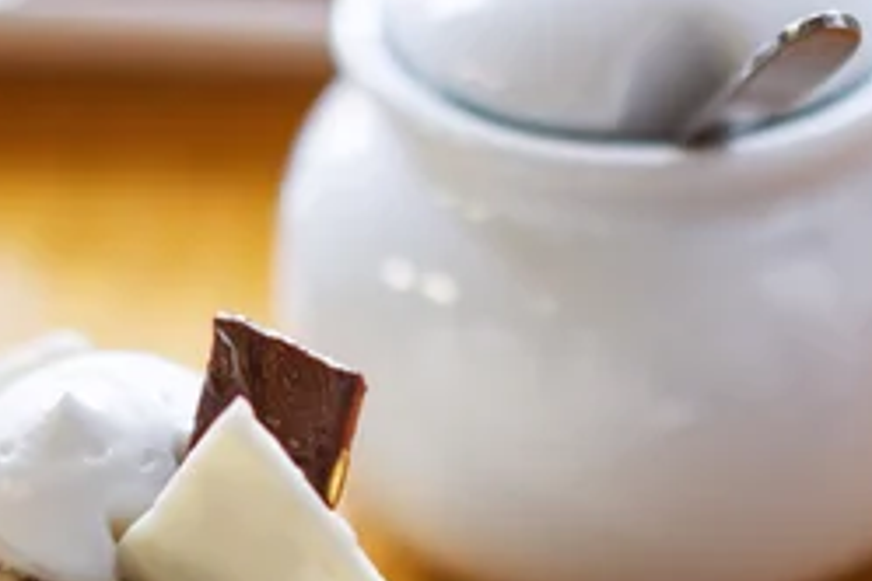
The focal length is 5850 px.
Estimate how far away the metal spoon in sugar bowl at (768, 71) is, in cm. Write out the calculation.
Edge pixels: (700, 145), (853, 15)
Physical size ~ 2.5 cm
Size in pixels = sqrt((853 - 700)**2 + (145 - 15)**2) = 201 px
Distance from the camera = focal length * physical size / size in pixels = 5850 * 2.5 / 201 = 72.8 cm
